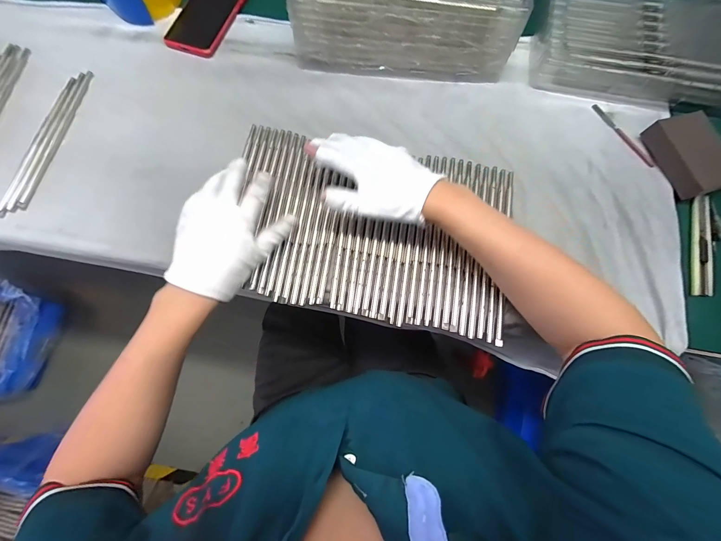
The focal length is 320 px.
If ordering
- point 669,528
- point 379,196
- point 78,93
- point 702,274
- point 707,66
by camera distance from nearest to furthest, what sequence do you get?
point 669,528 → point 379,196 → point 702,274 → point 707,66 → point 78,93

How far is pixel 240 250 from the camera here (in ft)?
1.044

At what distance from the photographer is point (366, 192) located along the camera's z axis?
1.081ft

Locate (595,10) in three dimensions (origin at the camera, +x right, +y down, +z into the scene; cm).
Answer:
(31.3, -34.7, 42.8)

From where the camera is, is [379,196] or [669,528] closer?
[669,528]

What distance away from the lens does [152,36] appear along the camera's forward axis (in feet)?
1.552

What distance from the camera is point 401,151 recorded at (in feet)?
1.162

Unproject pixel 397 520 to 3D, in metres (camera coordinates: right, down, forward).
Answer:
(0.019, 0.129, 0.165)

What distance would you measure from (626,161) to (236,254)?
0.477 metres

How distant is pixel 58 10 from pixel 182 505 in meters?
0.702

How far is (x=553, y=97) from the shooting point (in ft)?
1.392

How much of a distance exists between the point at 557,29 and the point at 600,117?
0.127 metres

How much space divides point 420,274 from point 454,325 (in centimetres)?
6.8

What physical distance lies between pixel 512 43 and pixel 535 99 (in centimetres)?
7.9

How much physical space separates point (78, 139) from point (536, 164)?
0.603 m

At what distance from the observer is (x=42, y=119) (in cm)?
42.8

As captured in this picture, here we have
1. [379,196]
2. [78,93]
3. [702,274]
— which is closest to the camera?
[379,196]

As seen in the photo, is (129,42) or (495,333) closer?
(495,333)

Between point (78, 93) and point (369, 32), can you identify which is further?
point (78, 93)

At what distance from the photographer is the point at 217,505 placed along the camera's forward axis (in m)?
0.213

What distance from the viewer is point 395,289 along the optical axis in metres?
0.365

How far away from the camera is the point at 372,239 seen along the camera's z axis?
381mm

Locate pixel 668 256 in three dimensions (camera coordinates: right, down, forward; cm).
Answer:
(35.7, -1.6, 37.1)
